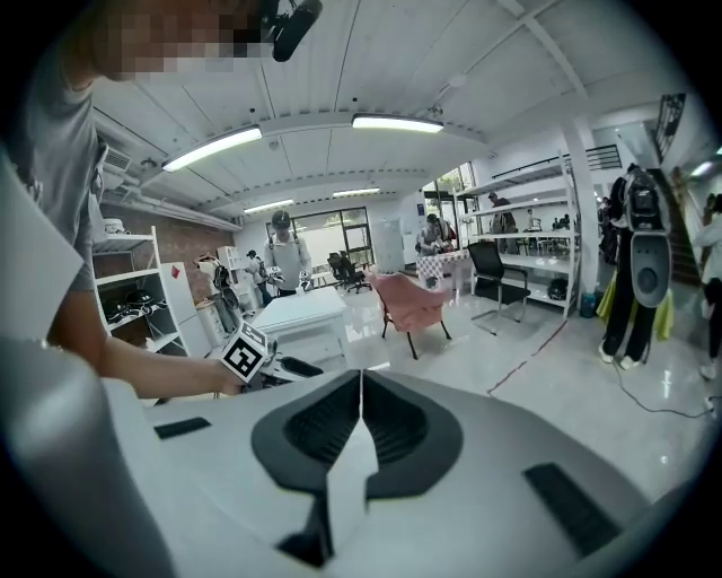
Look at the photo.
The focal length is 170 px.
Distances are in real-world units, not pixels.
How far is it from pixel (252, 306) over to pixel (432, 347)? 4.23 m
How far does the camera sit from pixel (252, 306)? I'd say 3.94 m.
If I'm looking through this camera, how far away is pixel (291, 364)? Around 0.33 m.
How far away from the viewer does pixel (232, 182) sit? Looks like 2.38 m.
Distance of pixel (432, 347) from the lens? I'd say 1.62 m.
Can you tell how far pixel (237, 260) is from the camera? It's 4.14 m away.
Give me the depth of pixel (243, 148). I'd say 1.62 m.
